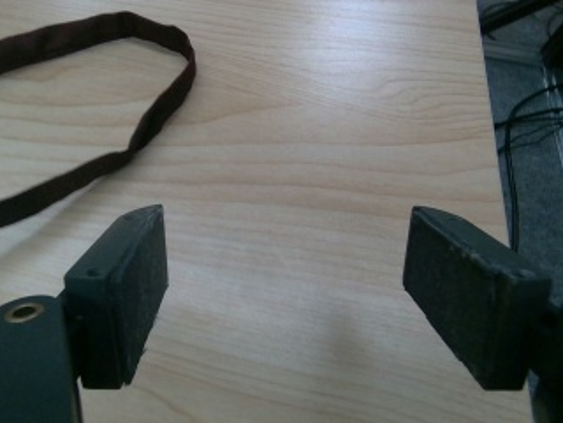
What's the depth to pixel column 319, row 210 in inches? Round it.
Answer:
6
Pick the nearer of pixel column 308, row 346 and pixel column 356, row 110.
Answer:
pixel column 308, row 346
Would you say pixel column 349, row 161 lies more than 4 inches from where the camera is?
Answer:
yes
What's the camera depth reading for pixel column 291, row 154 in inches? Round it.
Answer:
6
